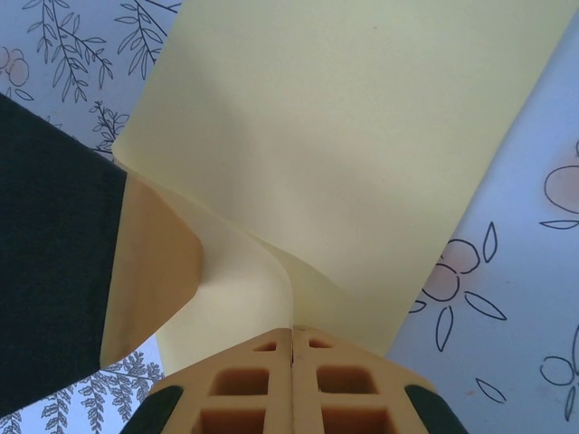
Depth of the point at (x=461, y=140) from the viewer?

That's 87 mm.

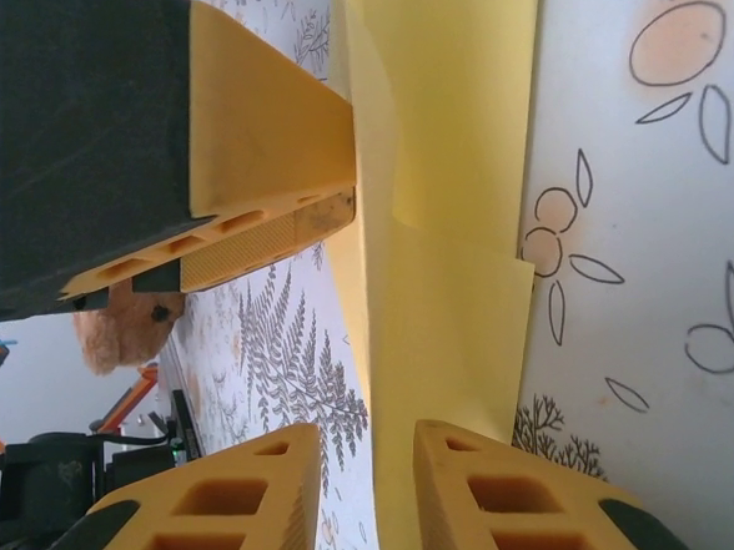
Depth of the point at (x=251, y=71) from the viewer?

That's 82 mm.

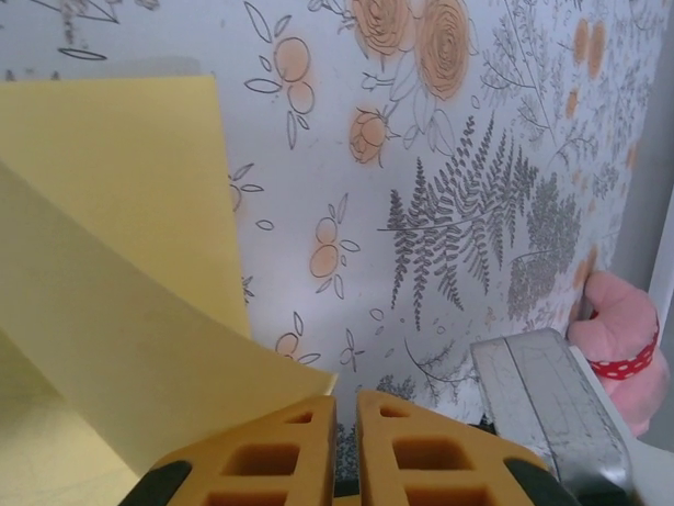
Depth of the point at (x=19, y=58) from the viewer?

That's 74 mm.

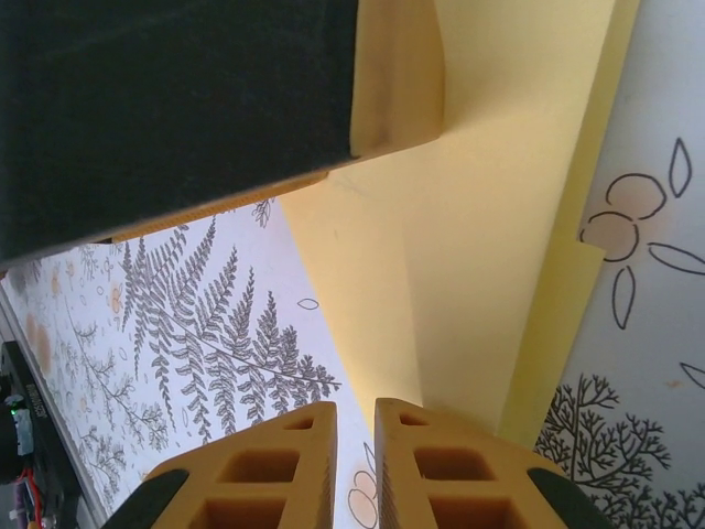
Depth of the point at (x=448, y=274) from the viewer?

That's 99 mm.

